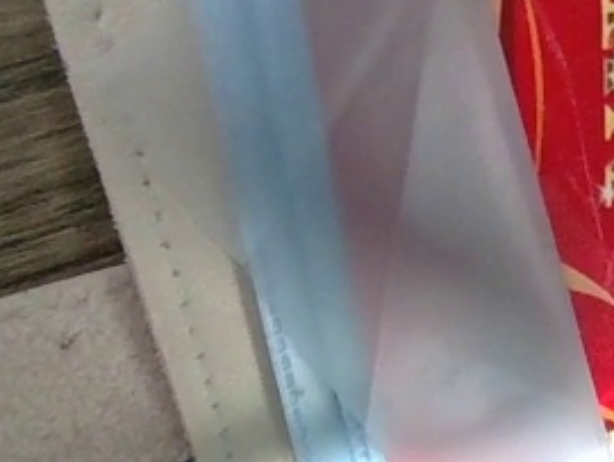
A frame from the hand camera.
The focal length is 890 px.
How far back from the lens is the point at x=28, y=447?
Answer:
About 9.3 centimetres
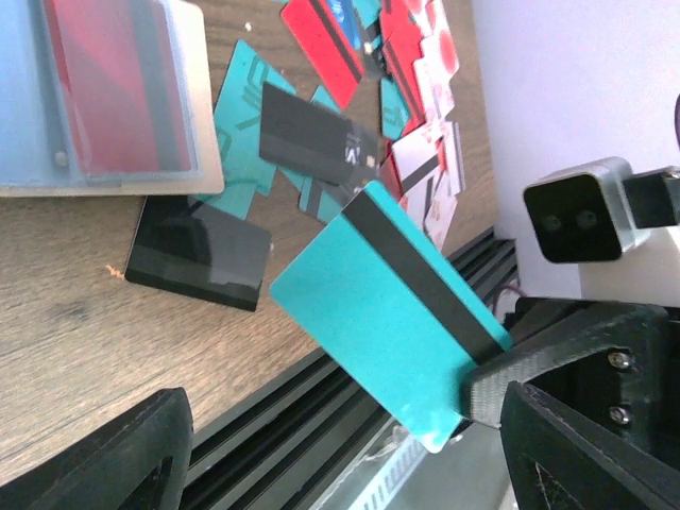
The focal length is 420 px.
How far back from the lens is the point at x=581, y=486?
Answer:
About 6.4 centimetres
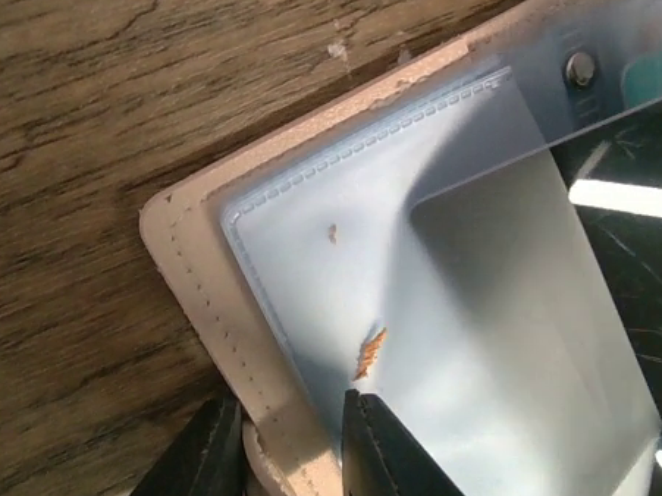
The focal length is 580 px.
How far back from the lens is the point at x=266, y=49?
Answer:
About 8.2 centimetres
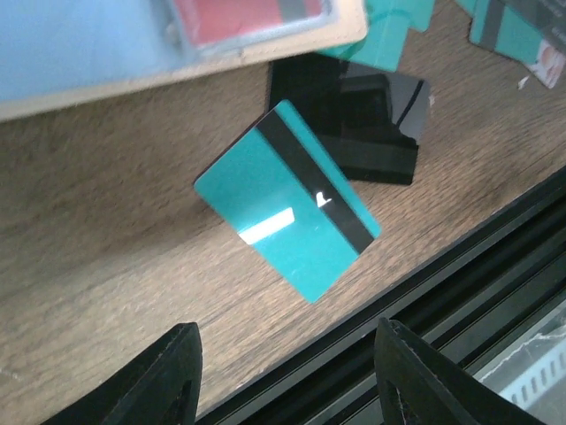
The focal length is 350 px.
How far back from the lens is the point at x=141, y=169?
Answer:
About 13.4 centimetres
